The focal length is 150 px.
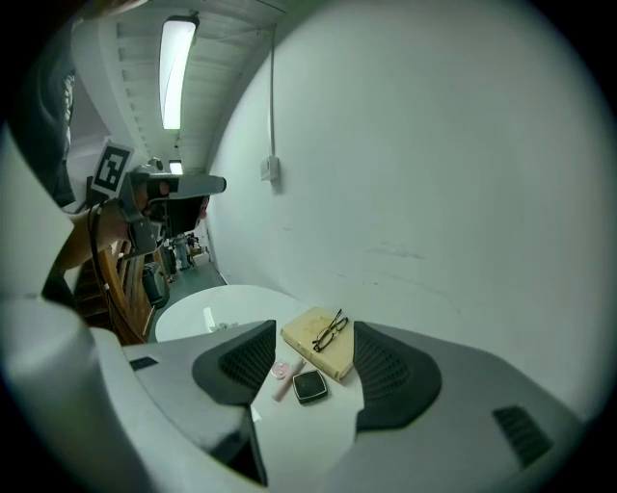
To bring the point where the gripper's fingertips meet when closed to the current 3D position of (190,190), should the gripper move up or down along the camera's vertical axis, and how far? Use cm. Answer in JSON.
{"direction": "up", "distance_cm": 13.2}

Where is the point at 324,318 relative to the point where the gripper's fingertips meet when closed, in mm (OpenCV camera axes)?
(51, 165, 329)

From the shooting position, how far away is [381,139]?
0.843ft

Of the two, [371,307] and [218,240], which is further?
[218,240]

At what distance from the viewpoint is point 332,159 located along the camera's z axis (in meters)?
0.365

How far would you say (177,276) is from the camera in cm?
329.5

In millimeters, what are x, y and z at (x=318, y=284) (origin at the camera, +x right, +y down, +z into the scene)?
(29, 125, 510)

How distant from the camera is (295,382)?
0.846 ft

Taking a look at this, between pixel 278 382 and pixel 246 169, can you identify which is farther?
pixel 246 169

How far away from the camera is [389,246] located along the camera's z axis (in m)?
0.303

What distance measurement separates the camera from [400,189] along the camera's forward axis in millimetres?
259

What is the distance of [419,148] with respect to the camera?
0.682 feet

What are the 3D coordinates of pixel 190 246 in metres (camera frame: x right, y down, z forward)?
(-4.008, -0.126, 4.045)

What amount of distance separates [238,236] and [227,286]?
0.466m

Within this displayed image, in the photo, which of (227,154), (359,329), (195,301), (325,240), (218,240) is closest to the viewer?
(359,329)

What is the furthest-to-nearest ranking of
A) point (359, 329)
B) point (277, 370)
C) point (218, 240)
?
1. point (218, 240)
2. point (277, 370)
3. point (359, 329)

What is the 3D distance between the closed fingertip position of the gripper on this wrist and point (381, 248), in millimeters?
279

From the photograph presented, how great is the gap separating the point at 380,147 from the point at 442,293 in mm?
337

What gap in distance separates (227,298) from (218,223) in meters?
1.596

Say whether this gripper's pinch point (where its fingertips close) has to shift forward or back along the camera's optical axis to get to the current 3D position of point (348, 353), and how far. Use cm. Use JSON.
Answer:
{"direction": "forward", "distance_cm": 18.8}

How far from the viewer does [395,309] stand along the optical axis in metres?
0.312

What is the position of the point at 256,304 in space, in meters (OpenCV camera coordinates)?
(-0.246, 0.253, 0.622)

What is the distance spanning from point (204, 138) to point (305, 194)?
248.3cm

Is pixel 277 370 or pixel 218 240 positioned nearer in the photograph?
pixel 277 370

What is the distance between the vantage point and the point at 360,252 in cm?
36.5

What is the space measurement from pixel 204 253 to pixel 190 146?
132.40 inches

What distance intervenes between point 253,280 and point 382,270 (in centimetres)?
98.8
